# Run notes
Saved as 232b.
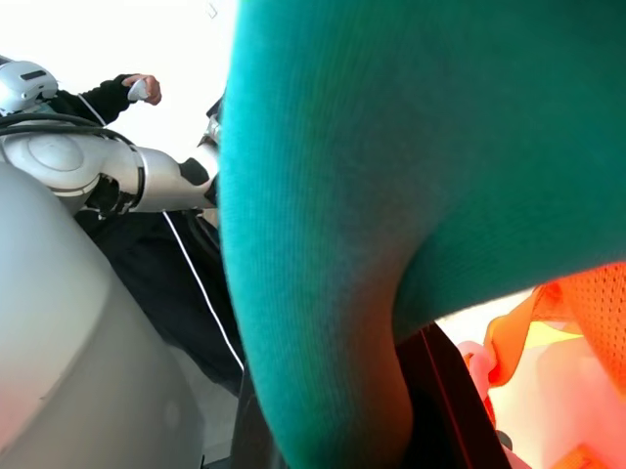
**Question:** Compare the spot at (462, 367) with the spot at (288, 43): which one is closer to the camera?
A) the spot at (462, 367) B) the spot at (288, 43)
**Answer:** B

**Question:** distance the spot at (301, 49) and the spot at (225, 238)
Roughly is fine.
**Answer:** 1 inch

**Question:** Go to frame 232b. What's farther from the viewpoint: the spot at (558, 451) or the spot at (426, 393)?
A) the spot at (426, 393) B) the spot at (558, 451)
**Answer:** B

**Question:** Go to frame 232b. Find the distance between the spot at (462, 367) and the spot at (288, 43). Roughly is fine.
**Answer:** 2 inches

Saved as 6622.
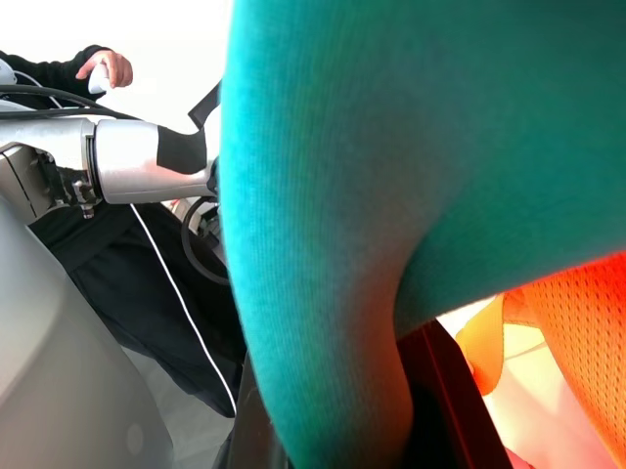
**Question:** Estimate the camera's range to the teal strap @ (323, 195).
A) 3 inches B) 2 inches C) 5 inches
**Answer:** B

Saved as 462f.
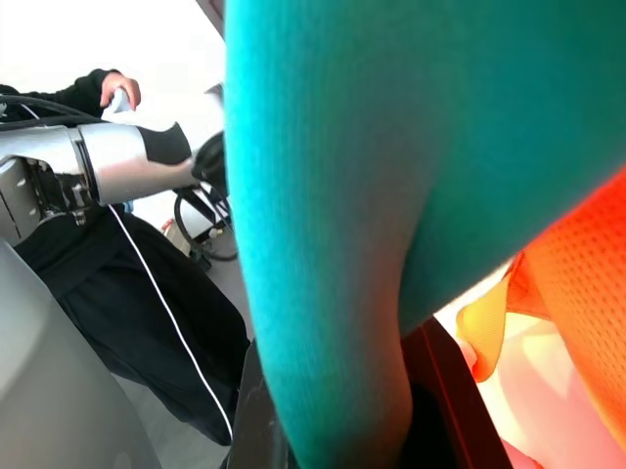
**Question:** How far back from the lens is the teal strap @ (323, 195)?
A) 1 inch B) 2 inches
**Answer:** B

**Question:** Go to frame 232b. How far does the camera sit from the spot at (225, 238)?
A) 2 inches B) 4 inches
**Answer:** A

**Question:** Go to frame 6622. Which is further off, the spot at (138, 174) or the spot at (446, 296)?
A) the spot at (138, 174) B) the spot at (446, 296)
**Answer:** A

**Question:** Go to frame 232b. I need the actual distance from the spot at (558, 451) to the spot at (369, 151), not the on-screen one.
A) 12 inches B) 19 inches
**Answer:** A

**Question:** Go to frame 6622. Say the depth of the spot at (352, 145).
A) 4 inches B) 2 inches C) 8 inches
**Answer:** B

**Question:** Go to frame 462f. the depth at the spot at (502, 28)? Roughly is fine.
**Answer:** 2 inches

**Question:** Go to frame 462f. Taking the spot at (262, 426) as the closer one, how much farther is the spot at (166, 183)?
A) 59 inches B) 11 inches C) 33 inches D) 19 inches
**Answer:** B

